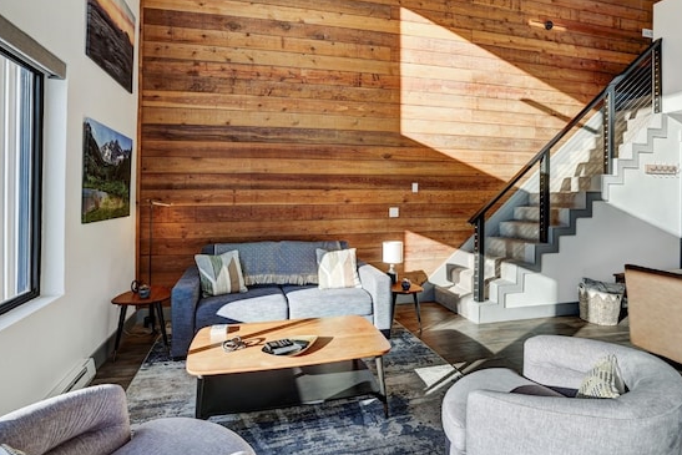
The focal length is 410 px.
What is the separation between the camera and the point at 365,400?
8.69ft

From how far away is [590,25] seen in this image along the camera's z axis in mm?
5645

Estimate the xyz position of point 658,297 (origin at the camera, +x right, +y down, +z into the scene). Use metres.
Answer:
(1.63, 0.36, 2.13)

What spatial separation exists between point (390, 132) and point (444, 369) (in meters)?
2.81

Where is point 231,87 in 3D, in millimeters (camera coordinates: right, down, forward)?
(-1173, -1492, 4403)

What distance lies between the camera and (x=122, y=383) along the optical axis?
292cm

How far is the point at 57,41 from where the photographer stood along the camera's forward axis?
2484 mm

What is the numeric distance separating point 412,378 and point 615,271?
3324mm

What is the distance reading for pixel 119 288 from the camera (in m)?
3.71

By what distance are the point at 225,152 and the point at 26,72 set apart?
2.14m

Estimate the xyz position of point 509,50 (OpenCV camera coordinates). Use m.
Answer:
(2.15, -2.26, 5.26)

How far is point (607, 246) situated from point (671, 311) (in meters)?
3.05

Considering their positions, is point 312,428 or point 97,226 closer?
point 312,428

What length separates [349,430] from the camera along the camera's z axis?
7.62ft

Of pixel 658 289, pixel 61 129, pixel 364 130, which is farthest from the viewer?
pixel 364 130

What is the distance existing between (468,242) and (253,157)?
9.34 feet

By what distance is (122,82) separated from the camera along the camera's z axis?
364cm

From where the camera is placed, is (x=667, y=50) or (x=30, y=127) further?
(x=667, y=50)

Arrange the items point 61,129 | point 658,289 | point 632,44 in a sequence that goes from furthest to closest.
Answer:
point 632,44 → point 61,129 → point 658,289

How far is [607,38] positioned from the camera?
5744 mm

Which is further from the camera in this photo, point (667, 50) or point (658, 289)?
point (667, 50)

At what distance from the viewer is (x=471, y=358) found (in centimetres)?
340

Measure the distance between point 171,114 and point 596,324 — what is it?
16.1ft
